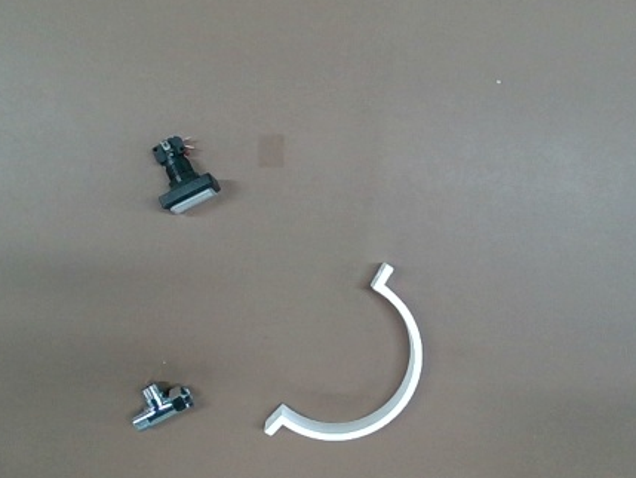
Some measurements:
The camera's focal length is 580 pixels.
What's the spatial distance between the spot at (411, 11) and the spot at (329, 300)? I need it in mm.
270 mm
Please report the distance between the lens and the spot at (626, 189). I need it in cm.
54.5 cm
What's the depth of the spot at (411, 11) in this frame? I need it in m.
0.528 m
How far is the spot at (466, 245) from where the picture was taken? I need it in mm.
542 mm
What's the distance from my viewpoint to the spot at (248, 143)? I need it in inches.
20.8 in
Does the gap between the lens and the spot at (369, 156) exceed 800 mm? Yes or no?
no
